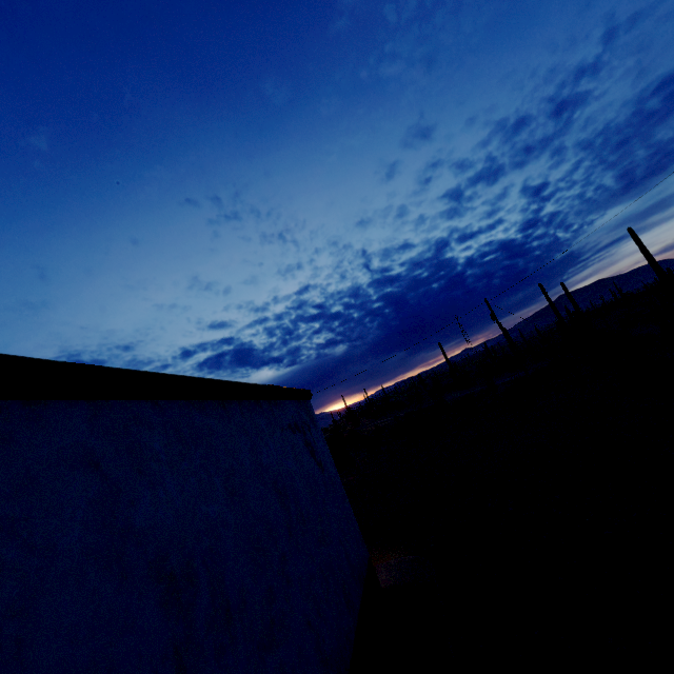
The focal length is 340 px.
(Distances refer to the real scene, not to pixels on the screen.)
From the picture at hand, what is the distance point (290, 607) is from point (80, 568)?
112 inches

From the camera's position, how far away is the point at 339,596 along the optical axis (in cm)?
547

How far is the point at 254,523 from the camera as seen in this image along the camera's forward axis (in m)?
4.02

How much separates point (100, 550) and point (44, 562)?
0.35 m

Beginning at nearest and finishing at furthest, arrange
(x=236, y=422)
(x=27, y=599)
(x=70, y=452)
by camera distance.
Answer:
1. (x=27, y=599)
2. (x=70, y=452)
3. (x=236, y=422)

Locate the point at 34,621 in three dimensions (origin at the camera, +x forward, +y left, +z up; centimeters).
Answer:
(172, 155, -146)

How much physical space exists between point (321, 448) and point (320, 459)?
1.66ft

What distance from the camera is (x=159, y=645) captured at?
2291mm

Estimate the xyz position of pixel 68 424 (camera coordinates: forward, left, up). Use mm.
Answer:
(2344, 1864, -612)

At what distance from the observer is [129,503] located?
2529 mm

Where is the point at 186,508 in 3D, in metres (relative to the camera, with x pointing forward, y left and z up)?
(3.08, 1.37, -1.56)

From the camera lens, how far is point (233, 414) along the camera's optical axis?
467 centimetres

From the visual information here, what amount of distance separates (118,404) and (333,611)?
14.8 feet

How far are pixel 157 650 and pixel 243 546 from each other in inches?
55.1

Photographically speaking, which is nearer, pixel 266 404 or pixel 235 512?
pixel 235 512

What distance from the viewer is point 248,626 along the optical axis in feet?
10.4

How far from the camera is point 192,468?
338cm

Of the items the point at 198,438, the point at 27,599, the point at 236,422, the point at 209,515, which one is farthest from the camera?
the point at 236,422

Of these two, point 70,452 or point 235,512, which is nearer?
point 70,452

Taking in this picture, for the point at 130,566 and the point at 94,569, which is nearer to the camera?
the point at 94,569

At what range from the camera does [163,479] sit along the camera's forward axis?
296cm

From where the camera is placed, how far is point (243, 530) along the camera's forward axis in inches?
148

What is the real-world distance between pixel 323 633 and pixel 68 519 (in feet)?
13.1
